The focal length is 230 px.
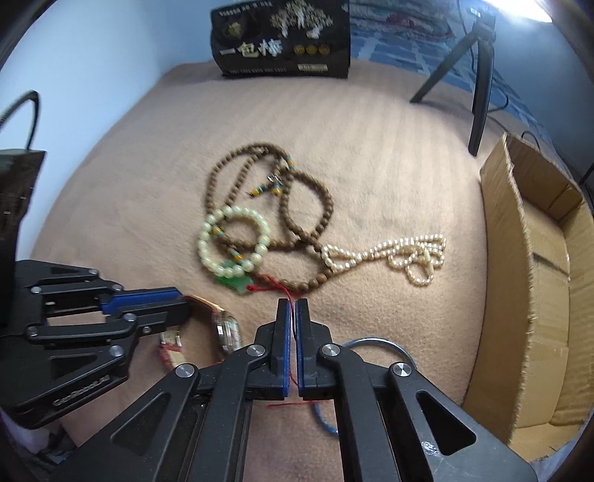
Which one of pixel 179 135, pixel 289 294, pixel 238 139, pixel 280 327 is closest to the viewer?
pixel 280 327

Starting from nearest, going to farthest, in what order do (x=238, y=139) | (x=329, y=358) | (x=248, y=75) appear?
(x=329, y=358) < (x=238, y=139) < (x=248, y=75)

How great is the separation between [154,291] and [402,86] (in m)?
0.414

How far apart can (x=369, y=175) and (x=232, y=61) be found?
32.5 centimetres

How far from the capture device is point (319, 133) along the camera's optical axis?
0.721 ft

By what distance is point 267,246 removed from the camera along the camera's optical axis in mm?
165

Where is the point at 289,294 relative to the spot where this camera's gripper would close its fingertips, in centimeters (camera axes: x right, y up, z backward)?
(-0.3, 0.5, -1.8)

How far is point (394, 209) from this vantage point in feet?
0.555

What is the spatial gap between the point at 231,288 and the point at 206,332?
36mm

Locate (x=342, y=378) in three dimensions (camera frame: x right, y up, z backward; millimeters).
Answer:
(16, -42, -63)

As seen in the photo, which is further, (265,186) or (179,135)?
(179,135)

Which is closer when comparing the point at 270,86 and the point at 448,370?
the point at 448,370

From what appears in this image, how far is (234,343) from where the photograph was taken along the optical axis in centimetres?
12.3

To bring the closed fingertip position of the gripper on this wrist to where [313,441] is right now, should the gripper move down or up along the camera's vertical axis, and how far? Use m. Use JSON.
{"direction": "down", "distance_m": 0.085}

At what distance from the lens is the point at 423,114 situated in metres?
0.231

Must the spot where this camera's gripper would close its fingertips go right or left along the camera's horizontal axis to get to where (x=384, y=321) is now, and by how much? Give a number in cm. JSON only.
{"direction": "right", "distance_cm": 5.8}

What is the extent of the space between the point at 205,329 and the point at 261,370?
0.286ft

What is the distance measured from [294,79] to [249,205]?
262mm

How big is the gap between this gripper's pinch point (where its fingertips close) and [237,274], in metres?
0.048

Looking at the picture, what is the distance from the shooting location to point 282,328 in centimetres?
9.4

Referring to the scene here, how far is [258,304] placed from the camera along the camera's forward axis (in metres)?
0.148

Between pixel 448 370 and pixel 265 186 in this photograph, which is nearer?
pixel 448 370

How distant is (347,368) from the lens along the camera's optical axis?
0.220ft

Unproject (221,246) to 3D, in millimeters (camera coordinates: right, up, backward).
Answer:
(-55, 0, -171)

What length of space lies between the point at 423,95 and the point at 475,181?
0.161 metres

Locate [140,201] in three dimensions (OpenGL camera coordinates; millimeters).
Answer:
(-168, 50, -209)

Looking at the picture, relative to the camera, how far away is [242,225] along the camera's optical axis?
178mm
